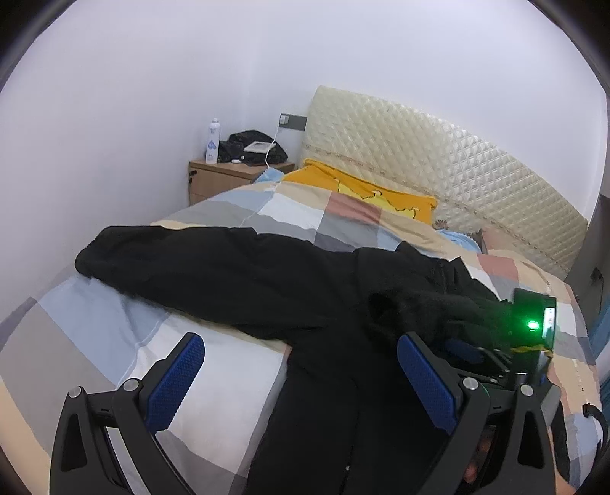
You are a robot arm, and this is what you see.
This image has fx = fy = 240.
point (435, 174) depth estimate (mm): 895
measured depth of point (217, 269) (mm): 330
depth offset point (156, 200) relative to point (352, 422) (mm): 725
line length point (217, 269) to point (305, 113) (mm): 1152
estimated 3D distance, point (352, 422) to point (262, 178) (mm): 976
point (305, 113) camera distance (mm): 1098
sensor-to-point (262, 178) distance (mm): 976
